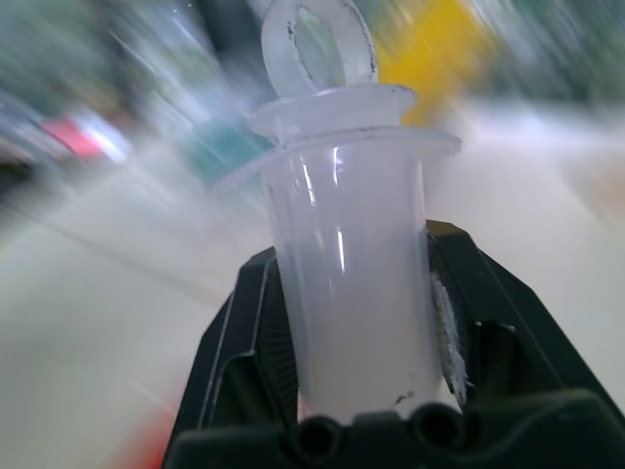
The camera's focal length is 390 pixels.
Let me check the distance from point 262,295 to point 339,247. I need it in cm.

1.8 centimetres

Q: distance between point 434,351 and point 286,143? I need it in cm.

5.4 centimetres

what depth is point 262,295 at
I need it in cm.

7.4 centimetres

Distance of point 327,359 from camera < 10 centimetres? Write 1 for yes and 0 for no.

1

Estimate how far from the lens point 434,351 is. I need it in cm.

8.2 centimetres

